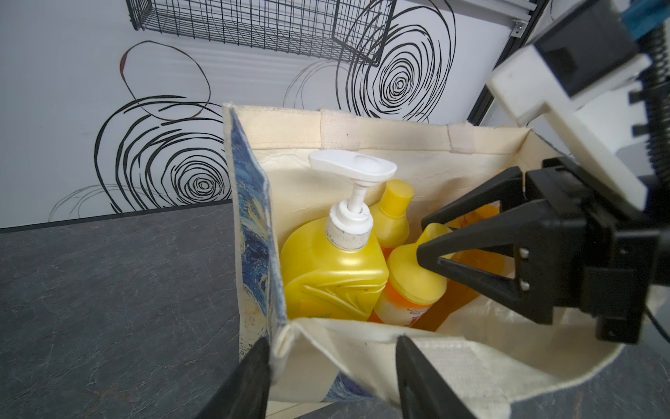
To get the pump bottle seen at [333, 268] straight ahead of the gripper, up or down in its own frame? Down.
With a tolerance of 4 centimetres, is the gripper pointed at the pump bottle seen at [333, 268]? Yes.
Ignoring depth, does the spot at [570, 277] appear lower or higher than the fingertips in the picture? Higher.
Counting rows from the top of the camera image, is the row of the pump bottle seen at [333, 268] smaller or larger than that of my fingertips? Smaller.
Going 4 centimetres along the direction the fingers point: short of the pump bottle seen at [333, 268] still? Yes.
